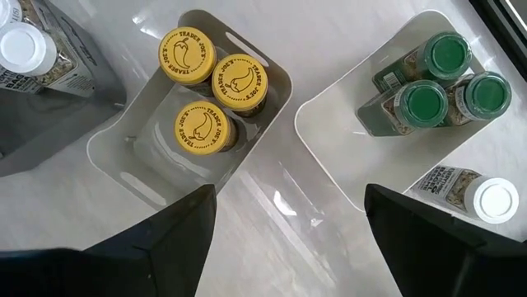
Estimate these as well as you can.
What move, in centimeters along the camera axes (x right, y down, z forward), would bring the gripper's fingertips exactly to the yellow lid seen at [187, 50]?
(-8.2, -10.6, 12.8)

